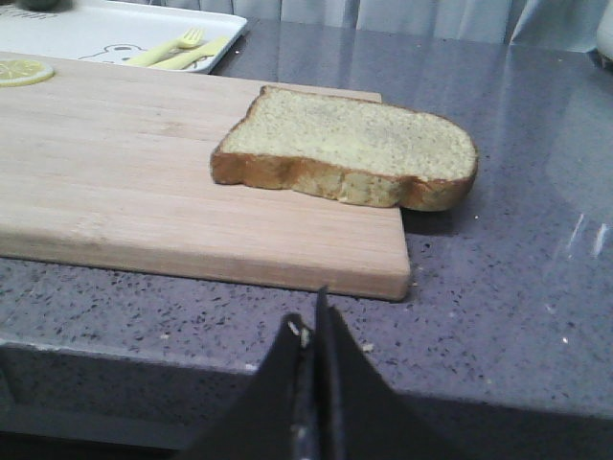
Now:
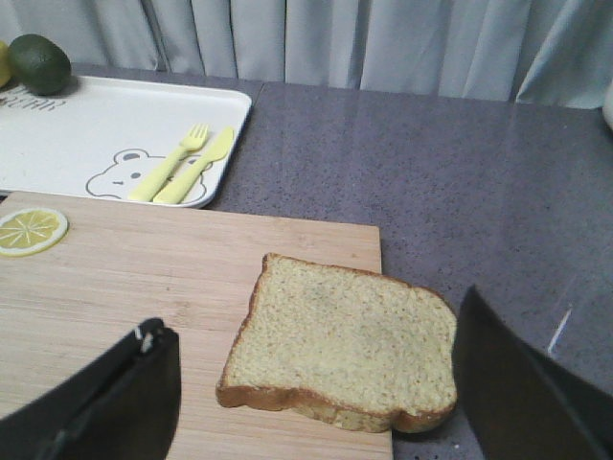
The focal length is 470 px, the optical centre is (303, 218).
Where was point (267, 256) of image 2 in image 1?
[265, 87]
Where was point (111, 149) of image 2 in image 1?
[102, 43]
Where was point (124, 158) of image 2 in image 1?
[115, 49]
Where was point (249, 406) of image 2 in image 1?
[246, 185]
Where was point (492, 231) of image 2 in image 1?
[496, 111]
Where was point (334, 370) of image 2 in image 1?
[339, 150]
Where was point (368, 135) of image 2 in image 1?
[365, 54]
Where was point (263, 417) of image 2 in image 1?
[261, 193]
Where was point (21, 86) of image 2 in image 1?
[13, 4]
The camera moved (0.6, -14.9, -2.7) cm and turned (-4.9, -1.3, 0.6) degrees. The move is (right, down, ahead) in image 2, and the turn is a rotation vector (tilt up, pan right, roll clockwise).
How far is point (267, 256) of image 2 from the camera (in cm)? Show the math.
Match in image 1: (265, 87)
Lens distortion: small
With the camera's turn undone = (265, 87) rotated by (4.9, 1.3, -0.6) degrees = (273, 43)
Disparity in y = 43 − 256 = -213 px
Pixels from centre = 43 − 218 = -175 px
Depth = (focal length × move down − pixels from centre × move ahead) / disparity = (470 × (-14.9) − (-175) × (-2.7)) / (-213) = (-7003 − 472.5) / (-213) = -7475.5 / (-213) = 35.1 cm
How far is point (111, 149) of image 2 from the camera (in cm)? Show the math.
Match in image 1: (102, 43)
Lens distortion: small
With the camera's turn undone = (102, 43) rotated by (4.9, 1.3, -0.6) degrees = (105, 0)
Disparity in y = 0 − 149 = -149 px
Pixels from centre = 0 − 218 = -218 px
Depth = (focal length × move down − pixels from centre × move ahead) / disparity = (470 × (-14.9) − (-218) × (-2.7)) / (-149) = (-7003 − 588.6) / (-149) = -7591.6 / (-149) = 51.0 cm
